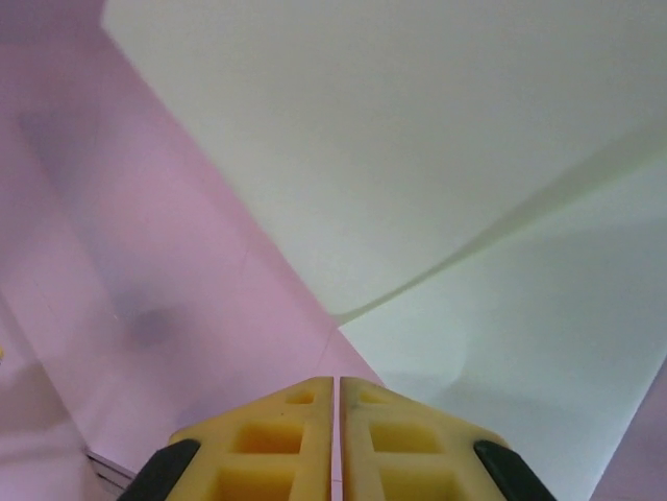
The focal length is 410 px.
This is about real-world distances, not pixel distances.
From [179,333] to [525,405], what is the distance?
0.177 m

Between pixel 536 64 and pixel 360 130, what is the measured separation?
42 millimetres

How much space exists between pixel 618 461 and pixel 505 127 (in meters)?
0.081

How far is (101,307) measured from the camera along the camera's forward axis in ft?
0.956

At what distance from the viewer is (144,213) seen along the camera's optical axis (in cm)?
19.5

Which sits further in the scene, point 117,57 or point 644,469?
point 117,57

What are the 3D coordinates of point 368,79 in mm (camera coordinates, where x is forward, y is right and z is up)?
(98, 9, 41)

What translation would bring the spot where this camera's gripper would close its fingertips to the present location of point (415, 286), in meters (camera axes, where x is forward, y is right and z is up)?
(0.018, 0.021, 0.024)

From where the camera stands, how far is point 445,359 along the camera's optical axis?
0.115 metres

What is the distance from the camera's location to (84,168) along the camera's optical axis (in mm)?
219

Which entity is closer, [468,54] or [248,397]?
[468,54]

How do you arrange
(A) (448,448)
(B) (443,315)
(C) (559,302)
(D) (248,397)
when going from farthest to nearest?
1. (D) (248,397)
2. (B) (443,315)
3. (C) (559,302)
4. (A) (448,448)

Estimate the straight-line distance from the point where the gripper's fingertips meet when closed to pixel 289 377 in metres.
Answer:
0.079

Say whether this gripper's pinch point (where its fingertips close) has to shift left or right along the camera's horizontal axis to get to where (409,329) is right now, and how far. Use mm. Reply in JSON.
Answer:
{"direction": "right", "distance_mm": 21}

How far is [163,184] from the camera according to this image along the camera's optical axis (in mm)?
174

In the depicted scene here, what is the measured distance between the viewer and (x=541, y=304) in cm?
9.2

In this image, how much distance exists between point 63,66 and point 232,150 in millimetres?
121

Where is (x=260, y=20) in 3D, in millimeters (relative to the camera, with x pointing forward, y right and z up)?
(110, -19, 62)

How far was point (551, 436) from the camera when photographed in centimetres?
10.2

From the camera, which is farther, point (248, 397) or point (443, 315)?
point (248, 397)

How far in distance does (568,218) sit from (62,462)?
2.333 feet

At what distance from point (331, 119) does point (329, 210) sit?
26 mm

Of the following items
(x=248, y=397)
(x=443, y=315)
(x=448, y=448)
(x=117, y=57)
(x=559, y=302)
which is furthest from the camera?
(x=248, y=397)

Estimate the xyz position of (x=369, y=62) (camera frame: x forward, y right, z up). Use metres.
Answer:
(0.096, 0.009, 0.044)

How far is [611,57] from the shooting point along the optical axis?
68mm

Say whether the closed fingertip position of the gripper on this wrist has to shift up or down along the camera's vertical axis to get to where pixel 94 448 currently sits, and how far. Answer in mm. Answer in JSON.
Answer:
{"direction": "down", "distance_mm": 228}

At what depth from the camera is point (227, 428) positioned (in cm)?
6.8
